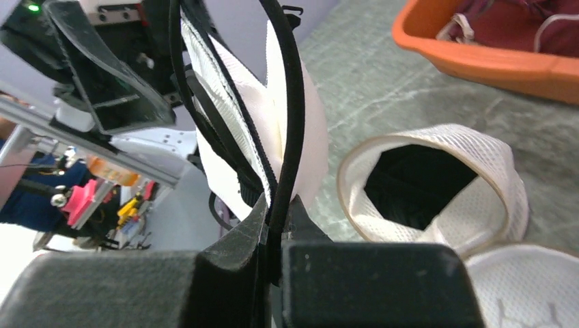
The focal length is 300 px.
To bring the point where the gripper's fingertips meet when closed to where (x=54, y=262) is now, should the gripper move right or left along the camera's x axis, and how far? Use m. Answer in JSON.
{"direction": "left", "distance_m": 0.021}

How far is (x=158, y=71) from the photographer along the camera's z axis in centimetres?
28.8

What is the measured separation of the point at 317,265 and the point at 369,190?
350 millimetres

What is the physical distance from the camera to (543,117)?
0.336 m

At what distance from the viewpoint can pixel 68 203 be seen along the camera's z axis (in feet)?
4.033

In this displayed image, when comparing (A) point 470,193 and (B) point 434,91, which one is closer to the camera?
(A) point 470,193

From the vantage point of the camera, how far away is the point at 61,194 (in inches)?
47.62

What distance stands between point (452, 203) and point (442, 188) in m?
0.040

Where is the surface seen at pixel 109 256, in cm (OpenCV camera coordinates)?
(-2.1, 1.1, 3.3)

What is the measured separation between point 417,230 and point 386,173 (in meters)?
0.077

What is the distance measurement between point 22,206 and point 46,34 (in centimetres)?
134.1

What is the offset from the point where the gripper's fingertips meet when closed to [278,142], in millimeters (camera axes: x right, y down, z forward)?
(-3, -29, -3)

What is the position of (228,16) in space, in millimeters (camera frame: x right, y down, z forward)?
(-155, -340, 685)

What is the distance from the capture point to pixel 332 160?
0.512 meters

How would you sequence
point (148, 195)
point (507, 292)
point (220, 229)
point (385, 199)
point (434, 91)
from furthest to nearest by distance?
point (148, 195), point (220, 229), point (434, 91), point (385, 199), point (507, 292)

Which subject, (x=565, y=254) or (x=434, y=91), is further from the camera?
(x=434, y=91)

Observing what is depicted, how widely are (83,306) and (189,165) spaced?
2.833ft

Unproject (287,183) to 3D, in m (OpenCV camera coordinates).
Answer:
(-0.003, 0.008, 0.116)

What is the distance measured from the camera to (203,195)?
724 mm

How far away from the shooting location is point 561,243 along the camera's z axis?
279mm

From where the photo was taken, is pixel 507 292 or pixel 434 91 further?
pixel 434 91

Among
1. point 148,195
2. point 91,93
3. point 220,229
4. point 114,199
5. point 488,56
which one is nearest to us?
point 91,93

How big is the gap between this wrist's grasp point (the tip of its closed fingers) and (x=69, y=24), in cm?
20.3

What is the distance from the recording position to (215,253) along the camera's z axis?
2.89 inches

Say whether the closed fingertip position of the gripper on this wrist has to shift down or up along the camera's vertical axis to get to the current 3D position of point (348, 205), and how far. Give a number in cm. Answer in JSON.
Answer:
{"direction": "down", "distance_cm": 3.3}

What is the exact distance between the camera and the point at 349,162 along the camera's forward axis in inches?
13.87

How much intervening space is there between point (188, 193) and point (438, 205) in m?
0.633
